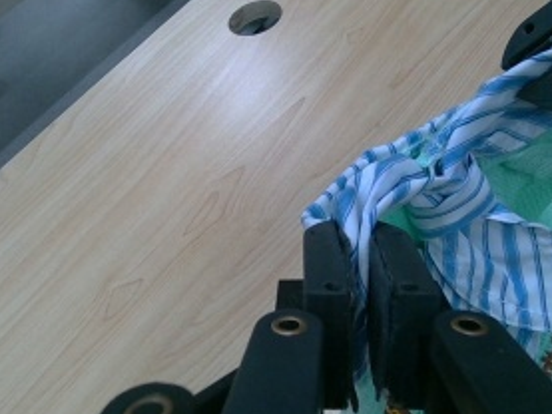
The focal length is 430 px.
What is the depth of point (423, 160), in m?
0.108
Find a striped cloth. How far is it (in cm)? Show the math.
Position in the image: (507, 273)
Endpoints: (427, 124), (548, 328)
Size in the image = √((548 - 427)² + (328 - 124)²) = 237 px
True size ≈ 6.9 cm
Distance = focal length · true size / size in the image = 430 · 6.9 / 237 = 12.5 cm
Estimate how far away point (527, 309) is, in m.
0.126
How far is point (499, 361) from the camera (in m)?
0.061
